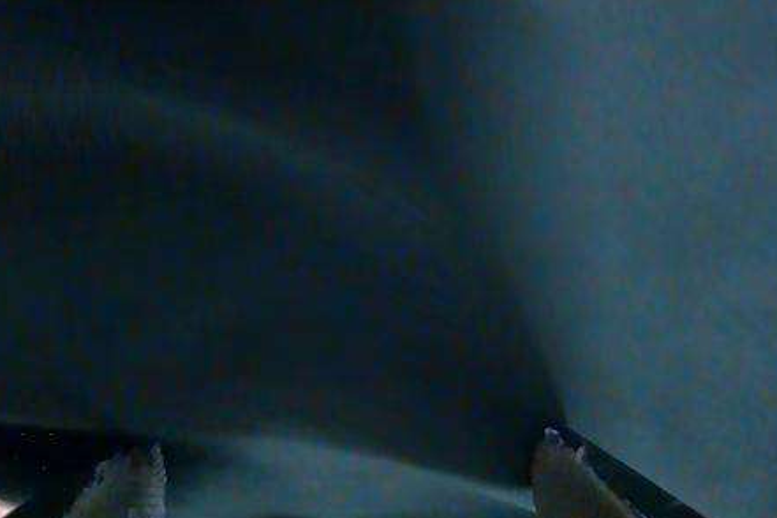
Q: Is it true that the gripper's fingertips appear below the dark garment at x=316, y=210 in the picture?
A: Yes.
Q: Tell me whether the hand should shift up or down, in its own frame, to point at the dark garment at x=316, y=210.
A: Up.
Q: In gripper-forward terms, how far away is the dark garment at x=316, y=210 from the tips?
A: 0.021 metres.
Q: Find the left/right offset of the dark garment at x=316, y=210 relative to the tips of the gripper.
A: Left by 0.005 metres.
